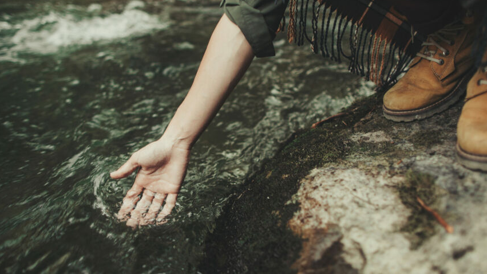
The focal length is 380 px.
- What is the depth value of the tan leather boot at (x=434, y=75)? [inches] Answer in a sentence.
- The tan leather boot at (x=434, y=75) is at a depth of 28.0 inches.
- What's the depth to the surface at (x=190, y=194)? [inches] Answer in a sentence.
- Looking through the camera, the surface at (x=190, y=194) is about 29.3 inches away.
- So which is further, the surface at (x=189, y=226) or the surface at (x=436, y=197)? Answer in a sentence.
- Given the surface at (x=189, y=226) and the surface at (x=436, y=197), the farther one from the lens is the surface at (x=189, y=226).
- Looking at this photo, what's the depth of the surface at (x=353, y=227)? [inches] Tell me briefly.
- The depth of the surface at (x=353, y=227) is 21.2 inches.
